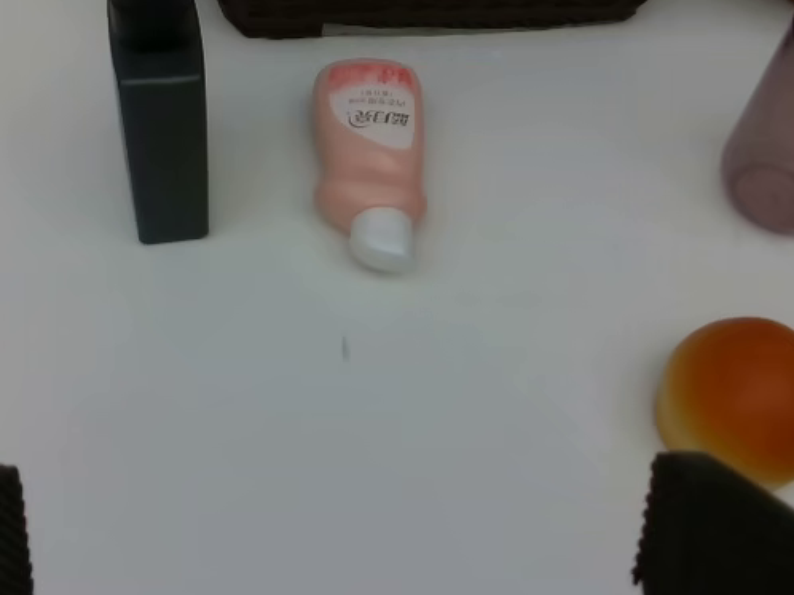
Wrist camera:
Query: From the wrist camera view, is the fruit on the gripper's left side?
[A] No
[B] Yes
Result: A
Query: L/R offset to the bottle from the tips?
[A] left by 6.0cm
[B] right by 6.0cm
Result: A
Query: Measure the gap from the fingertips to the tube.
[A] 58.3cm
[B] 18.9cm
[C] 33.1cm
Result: C
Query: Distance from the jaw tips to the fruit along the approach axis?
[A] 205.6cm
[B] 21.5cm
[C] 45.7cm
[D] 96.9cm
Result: B
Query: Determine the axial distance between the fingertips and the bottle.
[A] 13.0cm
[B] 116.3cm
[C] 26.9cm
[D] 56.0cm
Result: C
